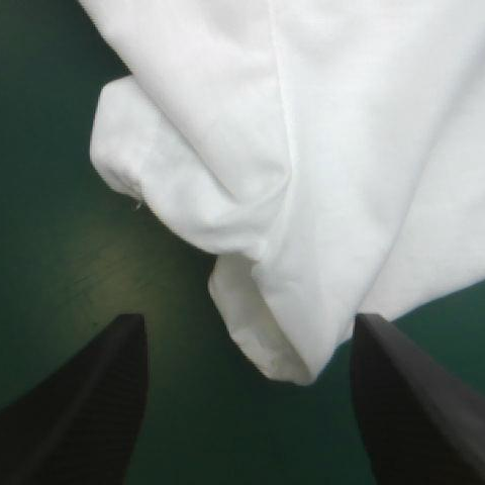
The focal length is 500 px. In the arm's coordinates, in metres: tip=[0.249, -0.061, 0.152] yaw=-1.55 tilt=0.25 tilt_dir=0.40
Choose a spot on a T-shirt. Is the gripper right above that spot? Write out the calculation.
T-shirt: pixel (272, 345)
Where the gripper would land: (263, 305)
Gap right in the image ~ 0.001 m
Gap up in the image ~ -0.021 m
Image right, in the arm's axes = (cos(yaw), sin(yaw)) = (cos(-1.55), sin(-1.55)) = (0.021, -1.000)
Image up, in the arm's axes = (-sin(yaw), cos(yaw)) = (1.000, 0.021)
Move = gap right * image right + gap up * image up = 0.001 * (0.021, -1.000) + (-0.021) * (1.000, 0.021) = (-0.021, -0.001) m
Target = tip + move = (0.249, -0.061) + (-0.021, -0.001) = (0.228, -0.062) m
Length of the move = sqrt((-0.021)**2 + (-0.001)**2) = 0.021 m
Lined up (within 0.02 m)? 0.021 >= 0.02, so no
